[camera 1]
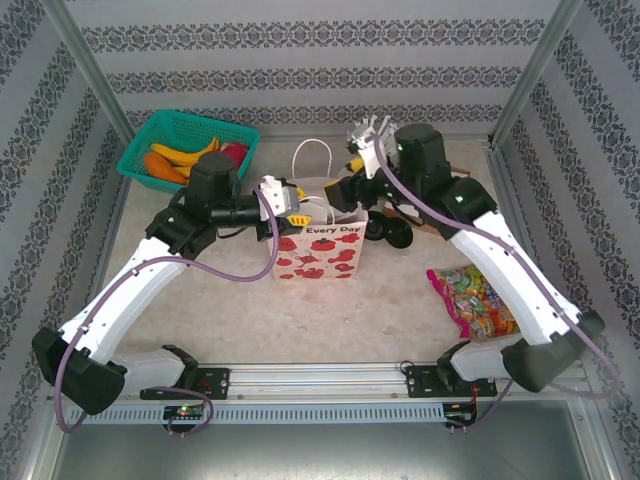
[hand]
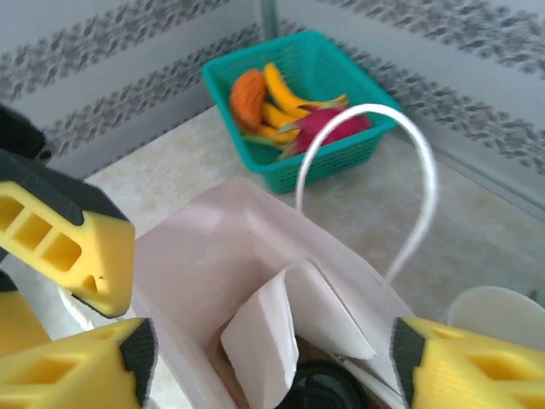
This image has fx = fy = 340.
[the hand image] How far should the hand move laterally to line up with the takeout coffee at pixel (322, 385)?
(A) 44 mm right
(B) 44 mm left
A
